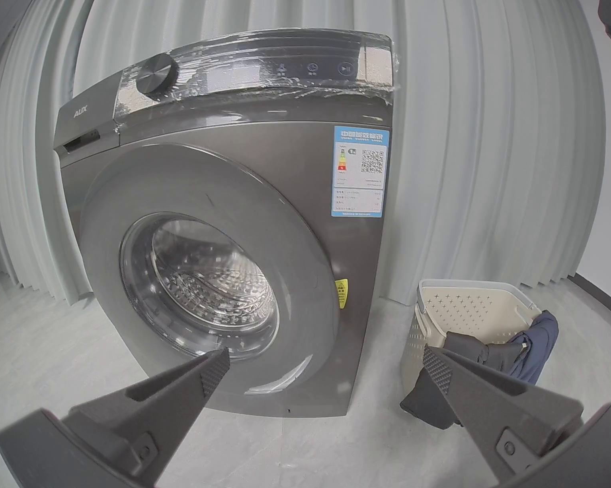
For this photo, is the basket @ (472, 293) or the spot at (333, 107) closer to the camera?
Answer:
The spot at (333, 107) is the nearer one.
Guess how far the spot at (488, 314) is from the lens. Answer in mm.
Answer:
Maybe 535 mm.
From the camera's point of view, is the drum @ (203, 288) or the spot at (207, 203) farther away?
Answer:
The drum @ (203, 288) is deeper.
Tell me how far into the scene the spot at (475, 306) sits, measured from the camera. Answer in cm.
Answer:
54.3 cm or so.
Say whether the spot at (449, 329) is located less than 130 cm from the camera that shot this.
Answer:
yep
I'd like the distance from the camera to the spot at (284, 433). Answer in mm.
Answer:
I'd say 451 mm.
